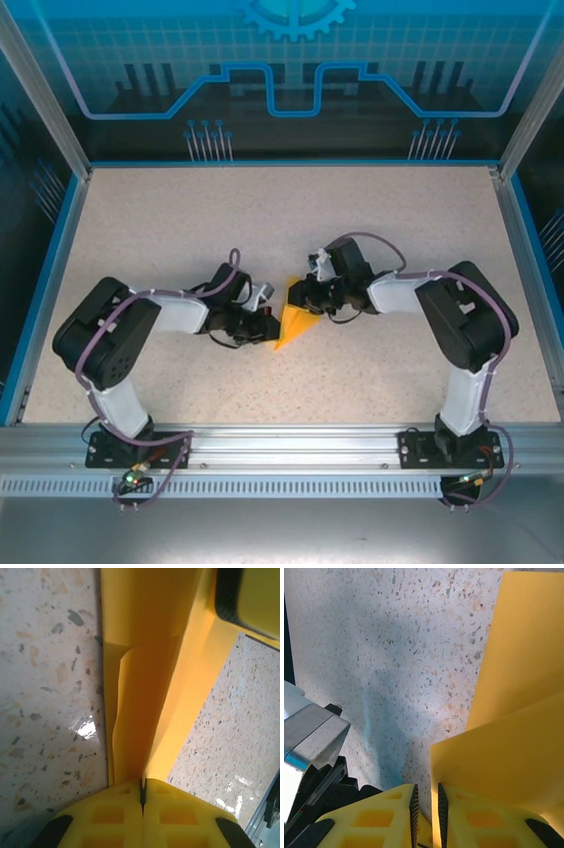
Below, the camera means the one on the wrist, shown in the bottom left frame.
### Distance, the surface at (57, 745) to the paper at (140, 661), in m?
0.035 m

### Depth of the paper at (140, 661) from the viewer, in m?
0.071 m

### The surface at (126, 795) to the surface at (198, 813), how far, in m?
0.024 m

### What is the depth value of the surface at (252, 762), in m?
0.223 m

